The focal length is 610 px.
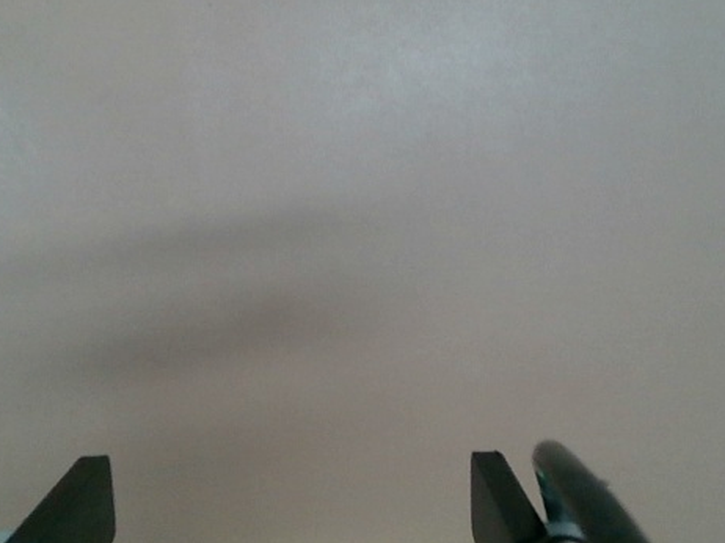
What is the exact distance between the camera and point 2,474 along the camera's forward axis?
65.9 cm

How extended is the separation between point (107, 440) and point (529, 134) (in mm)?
543

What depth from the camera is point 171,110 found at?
1.876ft

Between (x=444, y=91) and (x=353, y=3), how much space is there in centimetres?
11.9

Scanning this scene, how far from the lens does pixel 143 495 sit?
67.0 centimetres

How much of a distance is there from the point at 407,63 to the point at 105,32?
0.288 meters

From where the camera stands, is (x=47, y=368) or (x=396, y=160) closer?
(x=396, y=160)

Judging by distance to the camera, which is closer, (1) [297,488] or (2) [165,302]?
(2) [165,302]

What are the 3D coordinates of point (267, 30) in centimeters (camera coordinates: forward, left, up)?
(55.7, 9.0, 22.7)

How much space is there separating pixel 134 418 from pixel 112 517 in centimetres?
53.3

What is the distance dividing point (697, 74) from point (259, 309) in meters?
0.484

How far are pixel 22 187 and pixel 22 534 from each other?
56.1 cm

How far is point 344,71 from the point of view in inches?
22.37

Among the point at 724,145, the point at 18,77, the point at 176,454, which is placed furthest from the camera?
the point at 176,454

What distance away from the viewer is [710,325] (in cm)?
64.3

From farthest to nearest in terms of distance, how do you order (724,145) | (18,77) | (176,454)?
(176,454) > (724,145) > (18,77)

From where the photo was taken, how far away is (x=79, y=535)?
0.431 feet

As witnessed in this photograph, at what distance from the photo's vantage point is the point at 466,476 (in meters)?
0.676

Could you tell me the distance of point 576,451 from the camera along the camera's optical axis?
26.47 inches

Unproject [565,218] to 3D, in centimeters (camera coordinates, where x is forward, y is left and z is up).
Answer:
(61.1, -20.1, 5.3)

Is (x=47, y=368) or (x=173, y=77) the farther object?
(x=47, y=368)

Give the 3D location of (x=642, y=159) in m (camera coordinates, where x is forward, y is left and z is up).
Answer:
(0.599, -0.273, 0.110)

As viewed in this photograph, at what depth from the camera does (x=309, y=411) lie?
0.652 m
